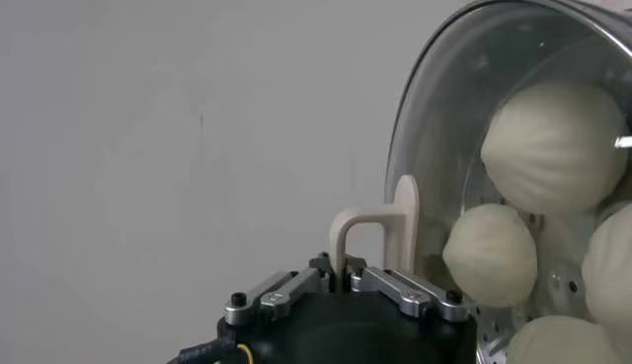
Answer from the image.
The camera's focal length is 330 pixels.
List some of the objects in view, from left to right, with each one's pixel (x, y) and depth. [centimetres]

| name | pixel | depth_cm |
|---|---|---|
| white steamed bun | [490, 253] | 22.8 |
| white steamed bun | [546, 339] | 17.5 |
| white steamed bun | [549, 148] | 17.1 |
| white steamed bun | [606, 268] | 12.4 |

